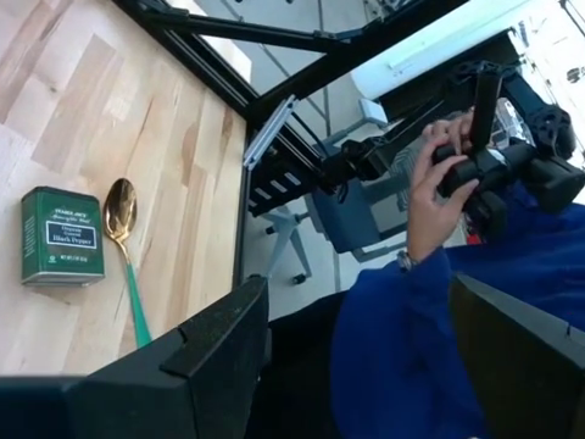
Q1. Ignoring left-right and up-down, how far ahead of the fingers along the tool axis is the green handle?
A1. Approximately 0.254m.

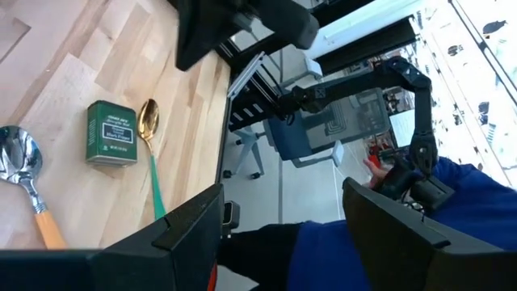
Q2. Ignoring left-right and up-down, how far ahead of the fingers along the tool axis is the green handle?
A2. Approximately 0.270m.

